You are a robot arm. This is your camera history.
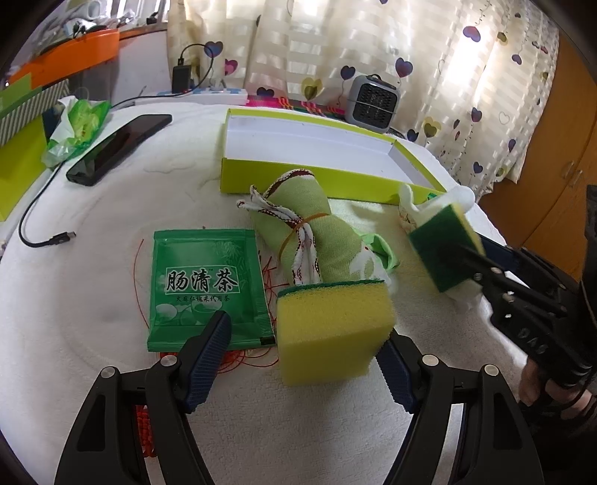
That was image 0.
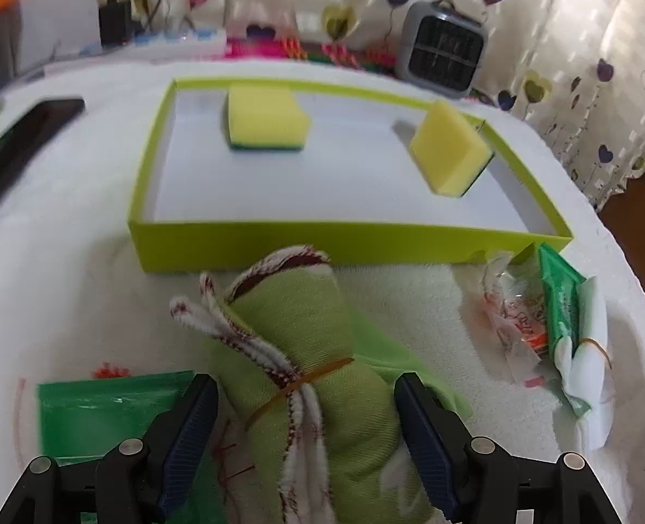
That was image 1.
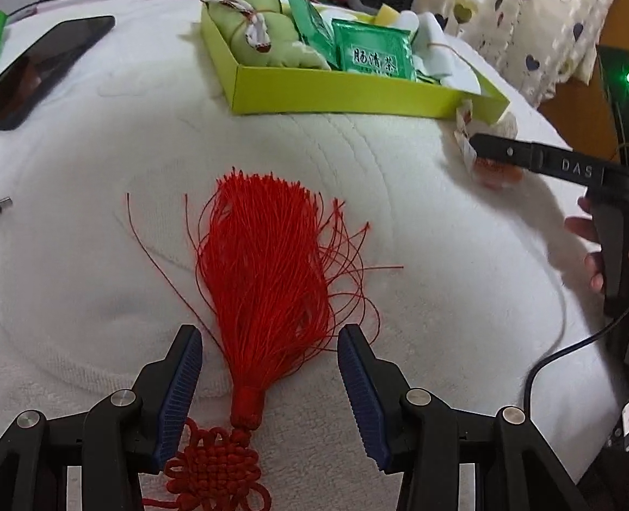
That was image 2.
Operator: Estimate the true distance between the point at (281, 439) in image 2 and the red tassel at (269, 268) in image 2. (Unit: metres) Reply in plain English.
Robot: The estimated distance from the red tassel at (269, 268) in image 2 to the point at (281, 439) in image 2 is 0.069 m.
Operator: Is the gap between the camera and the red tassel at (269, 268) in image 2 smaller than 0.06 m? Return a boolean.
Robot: false
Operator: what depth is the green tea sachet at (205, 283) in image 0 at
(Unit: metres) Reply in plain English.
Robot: The distance from the camera to the green tea sachet at (205, 283) in image 0 is 0.123 m.
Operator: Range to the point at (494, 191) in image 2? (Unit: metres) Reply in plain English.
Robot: Looking through the camera, the point at (494, 191) in image 2 is about 0.231 m away.
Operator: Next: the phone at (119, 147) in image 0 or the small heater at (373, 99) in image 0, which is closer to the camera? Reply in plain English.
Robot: Of the small heater at (373, 99) in image 0 and the phone at (119, 147) in image 0, the one nearer the lens is the phone.
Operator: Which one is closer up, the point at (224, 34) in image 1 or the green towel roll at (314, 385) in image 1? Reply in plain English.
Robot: Between the green towel roll at (314, 385) in image 1 and the point at (224, 34) in image 1, the nearer to the camera turns out to be the green towel roll at (314, 385) in image 1.
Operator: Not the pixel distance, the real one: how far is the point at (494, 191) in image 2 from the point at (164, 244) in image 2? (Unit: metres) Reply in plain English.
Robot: From the point at (494, 191) in image 2 to the point at (164, 244) in image 2 it is 0.232 m.
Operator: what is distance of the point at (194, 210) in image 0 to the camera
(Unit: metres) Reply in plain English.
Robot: From the lens, the point at (194, 210) in image 0 is about 0.173 m away.
